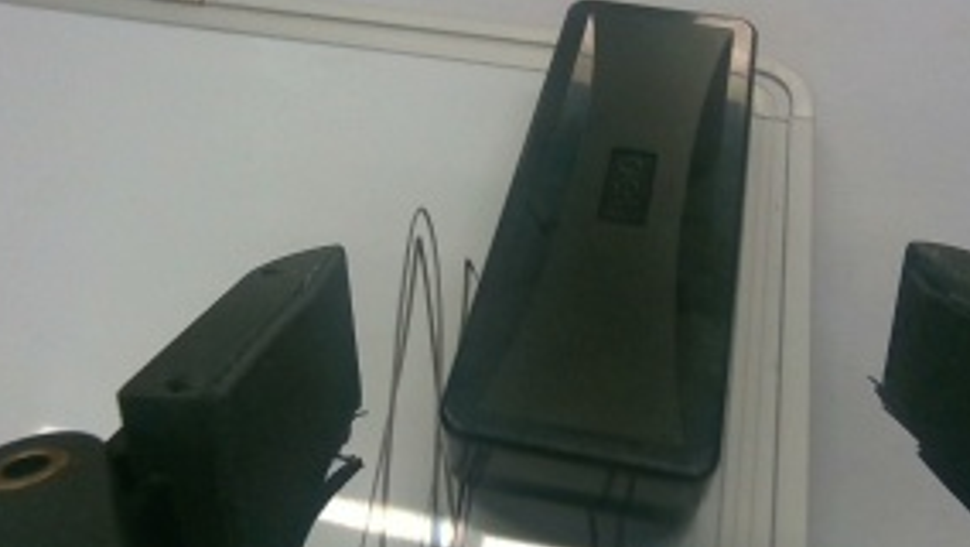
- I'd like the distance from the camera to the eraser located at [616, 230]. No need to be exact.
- 15 cm
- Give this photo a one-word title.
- Eraser
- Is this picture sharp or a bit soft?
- It is a bit soft and grainy, with fine details blurred.
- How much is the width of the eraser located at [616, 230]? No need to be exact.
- 5 cm
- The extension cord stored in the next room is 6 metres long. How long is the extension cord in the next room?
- 6 metres
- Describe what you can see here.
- A dark, rectangular eraser-like block rests on a white board with a pale rounded frame, with thin dark looping lines beside it and black gripper fingers at the left and right edges.
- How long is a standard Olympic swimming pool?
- An Olympic swimming pool is 50 metres long.
